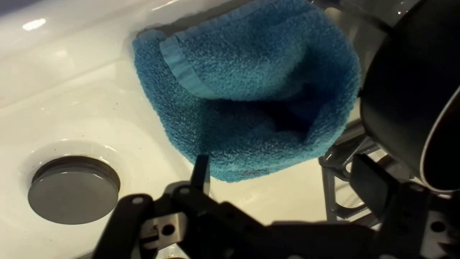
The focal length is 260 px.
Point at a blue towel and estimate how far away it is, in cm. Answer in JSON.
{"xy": [244, 83], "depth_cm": 18.5}
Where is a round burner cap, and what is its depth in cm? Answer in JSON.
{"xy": [73, 198], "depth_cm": 26.8}
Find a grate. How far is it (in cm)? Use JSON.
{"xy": [327, 190], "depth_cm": 40.2}
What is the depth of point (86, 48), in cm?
19.7
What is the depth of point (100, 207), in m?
0.29
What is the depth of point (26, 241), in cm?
31.1
